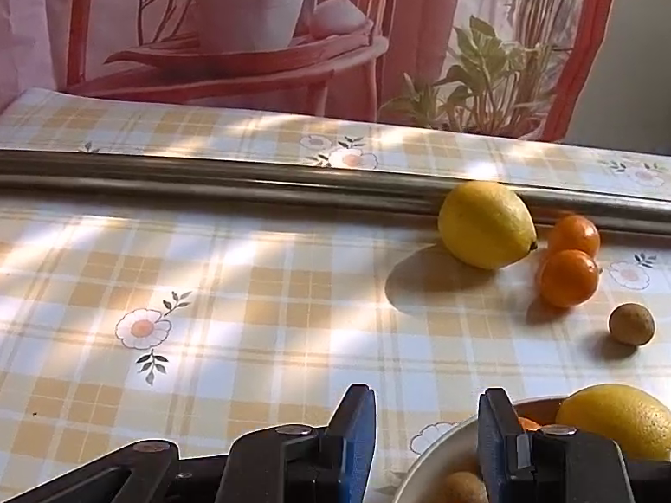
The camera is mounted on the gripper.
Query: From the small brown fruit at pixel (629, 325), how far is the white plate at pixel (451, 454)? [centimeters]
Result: 16.0
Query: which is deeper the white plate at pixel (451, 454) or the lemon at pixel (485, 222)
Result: lemon
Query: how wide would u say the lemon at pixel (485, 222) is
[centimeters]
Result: 5.7
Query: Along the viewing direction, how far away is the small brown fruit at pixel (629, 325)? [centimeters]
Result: 38.0
